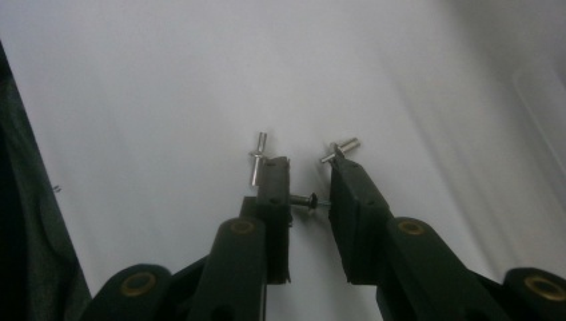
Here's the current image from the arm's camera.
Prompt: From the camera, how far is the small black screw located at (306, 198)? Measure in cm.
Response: 11.4 cm.

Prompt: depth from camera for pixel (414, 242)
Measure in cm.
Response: 6.3 cm.

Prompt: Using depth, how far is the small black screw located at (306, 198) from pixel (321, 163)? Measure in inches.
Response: 0.6 in.

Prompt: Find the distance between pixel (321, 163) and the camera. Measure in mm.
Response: 116 mm.

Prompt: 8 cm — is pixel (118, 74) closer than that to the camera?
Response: No.

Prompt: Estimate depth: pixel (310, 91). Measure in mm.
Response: 119 mm.

